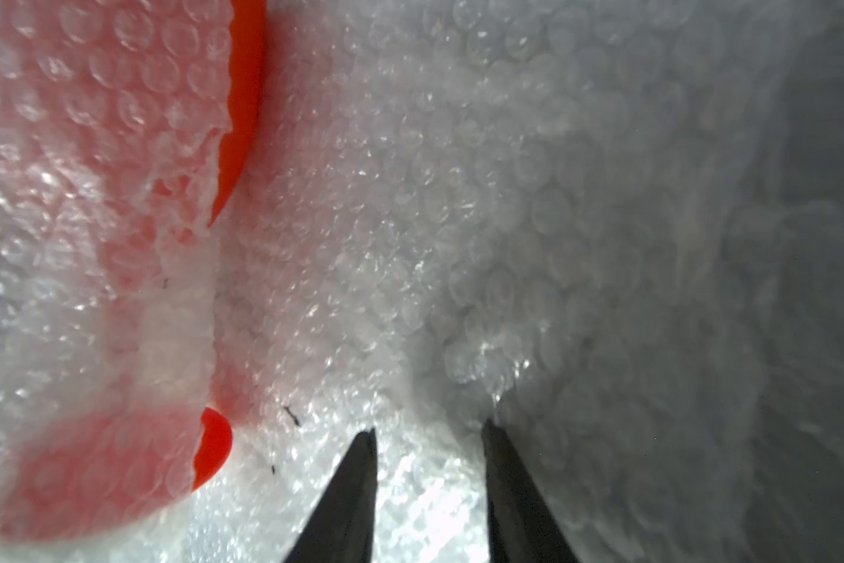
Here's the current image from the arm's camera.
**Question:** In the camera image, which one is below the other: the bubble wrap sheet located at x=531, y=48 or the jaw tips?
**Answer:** the jaw tips

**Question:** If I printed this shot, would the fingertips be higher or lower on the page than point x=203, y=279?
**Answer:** lower

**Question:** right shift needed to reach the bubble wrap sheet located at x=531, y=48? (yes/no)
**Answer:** yes

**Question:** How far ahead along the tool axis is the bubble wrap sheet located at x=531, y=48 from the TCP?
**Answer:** 3.9 centimeters

